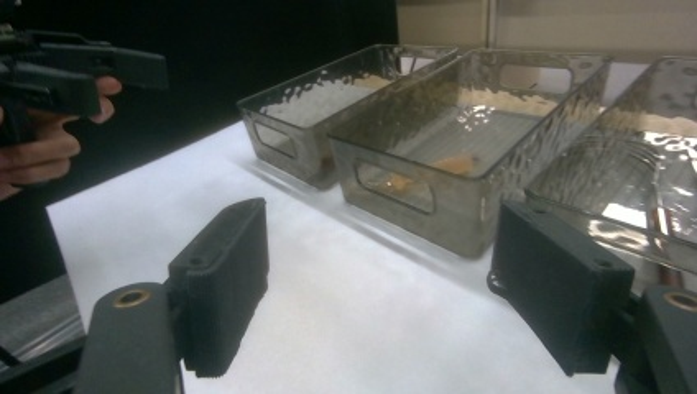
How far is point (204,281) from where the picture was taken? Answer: 6.3 centimetres
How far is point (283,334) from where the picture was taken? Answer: 25.0 centimetres
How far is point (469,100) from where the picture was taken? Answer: 47.8 centimetres
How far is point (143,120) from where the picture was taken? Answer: 57.3 centimetres
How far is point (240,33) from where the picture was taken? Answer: 64.6 centimetres
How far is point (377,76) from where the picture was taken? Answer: 59.4 centimetres
